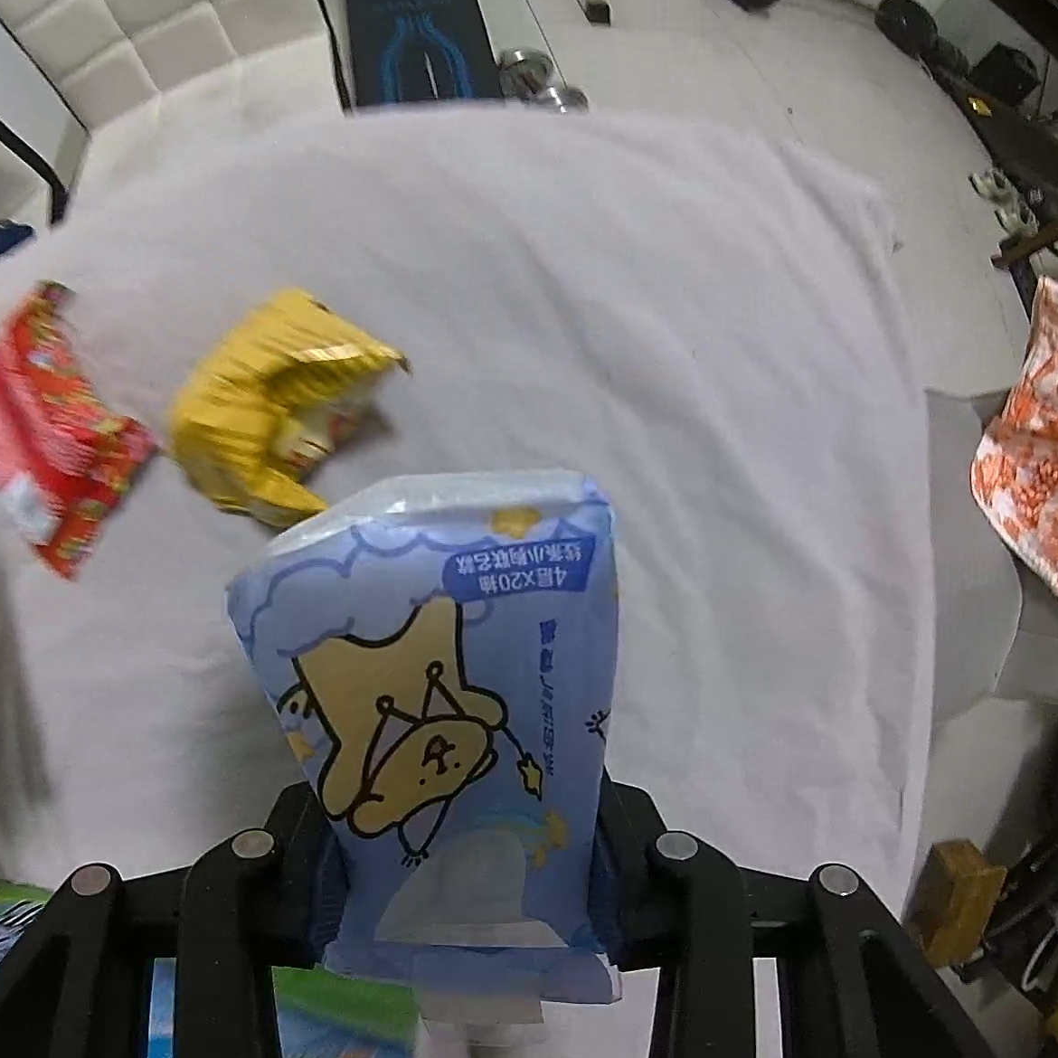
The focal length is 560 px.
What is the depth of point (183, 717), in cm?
11.3
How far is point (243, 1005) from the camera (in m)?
0.05
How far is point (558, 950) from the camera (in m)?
0.08
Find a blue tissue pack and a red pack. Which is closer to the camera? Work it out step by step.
Blue tissue pack: at (429, 632), depth ≈ 7.3 cm
Red pack: at (61, 461), depth ≈ 11.3 cm
Depths: 7.3 < 11.3
Closer to the camera: blue tissue pack
